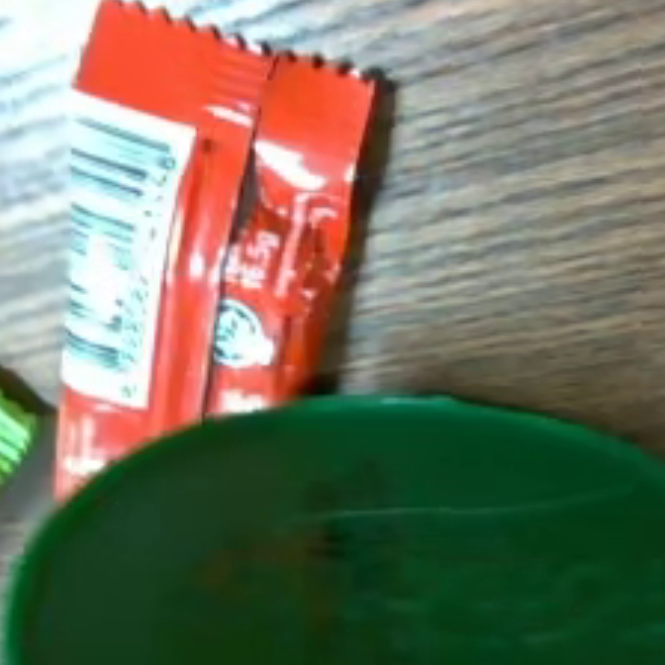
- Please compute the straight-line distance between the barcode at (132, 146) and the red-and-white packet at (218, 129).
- 0.4 inches.
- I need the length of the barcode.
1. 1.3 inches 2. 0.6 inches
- 1
